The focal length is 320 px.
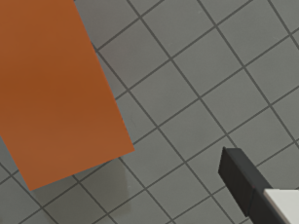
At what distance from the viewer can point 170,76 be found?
0.199 m

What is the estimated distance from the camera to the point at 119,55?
0.186m

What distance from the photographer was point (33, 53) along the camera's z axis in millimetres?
109

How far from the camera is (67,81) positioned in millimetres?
116

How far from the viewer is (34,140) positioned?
0.122m

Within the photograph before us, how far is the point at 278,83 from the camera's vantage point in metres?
0.217

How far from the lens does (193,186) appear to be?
23.2 centimetres
